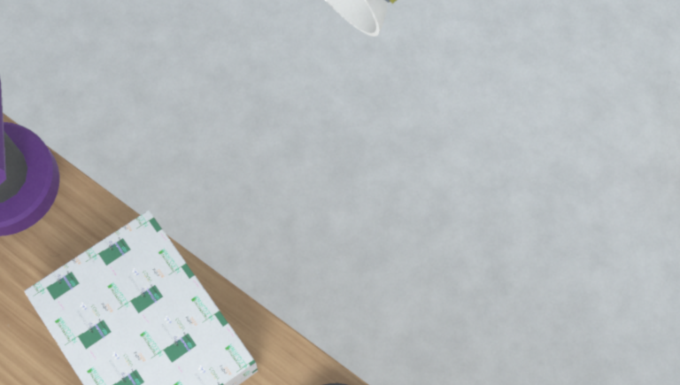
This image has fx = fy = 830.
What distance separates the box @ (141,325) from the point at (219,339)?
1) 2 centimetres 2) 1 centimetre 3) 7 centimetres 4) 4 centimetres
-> 3
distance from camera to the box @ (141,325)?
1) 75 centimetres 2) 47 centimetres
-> 1
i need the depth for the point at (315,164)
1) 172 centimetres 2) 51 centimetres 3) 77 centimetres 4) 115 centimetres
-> 1
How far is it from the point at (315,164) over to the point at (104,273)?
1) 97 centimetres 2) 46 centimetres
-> 1
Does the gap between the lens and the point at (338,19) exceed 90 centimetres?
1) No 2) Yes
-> 2
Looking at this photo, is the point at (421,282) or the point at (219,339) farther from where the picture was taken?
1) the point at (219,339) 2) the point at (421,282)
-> 2
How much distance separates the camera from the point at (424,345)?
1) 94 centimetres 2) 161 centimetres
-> 2
